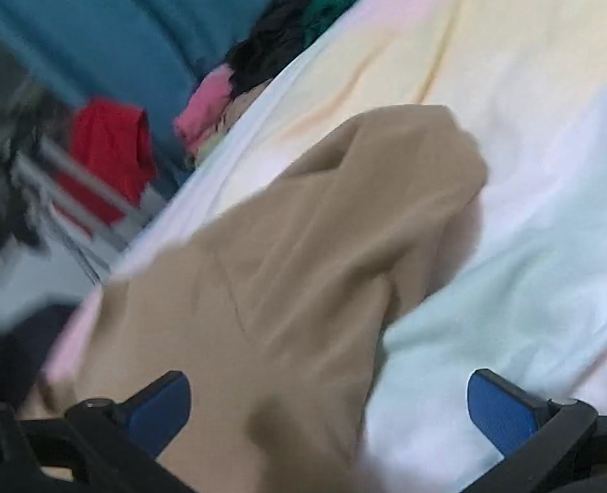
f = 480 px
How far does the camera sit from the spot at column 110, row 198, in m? 1.227 metres
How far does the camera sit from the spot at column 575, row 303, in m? 0.118 metres
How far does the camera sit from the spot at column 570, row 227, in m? 0.136 metres
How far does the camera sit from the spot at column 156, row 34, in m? 1.388 metres
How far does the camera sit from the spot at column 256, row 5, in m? 1.449 metres
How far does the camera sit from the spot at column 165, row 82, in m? 1.443 metres
